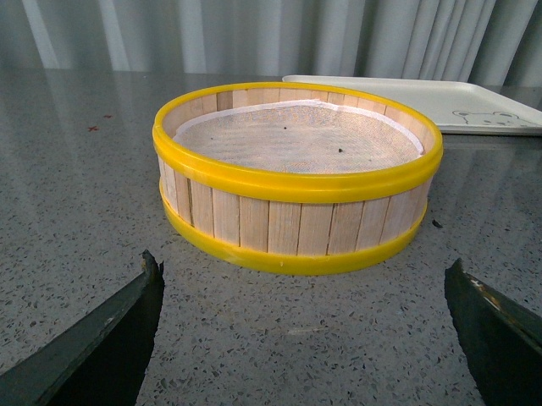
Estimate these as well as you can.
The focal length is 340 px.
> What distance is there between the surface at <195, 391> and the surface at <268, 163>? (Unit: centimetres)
about 17.9 centimetres
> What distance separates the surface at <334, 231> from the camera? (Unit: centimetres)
about 19.5 centimetres
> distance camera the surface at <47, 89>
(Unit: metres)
about 0.563 metres
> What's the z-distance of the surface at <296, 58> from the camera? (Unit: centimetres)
about 71.4 centimetres
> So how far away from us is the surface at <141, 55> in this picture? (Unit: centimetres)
about 69.8 centimetres
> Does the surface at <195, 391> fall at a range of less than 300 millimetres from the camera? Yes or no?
yes
